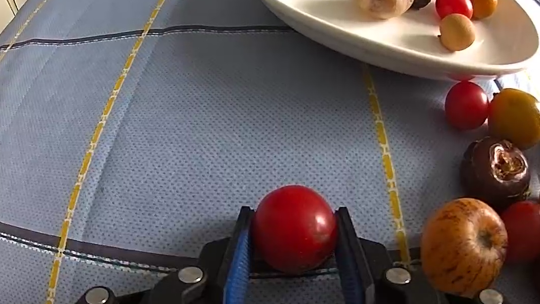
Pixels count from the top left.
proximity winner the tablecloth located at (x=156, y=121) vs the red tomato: red tomato
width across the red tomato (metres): 0.029
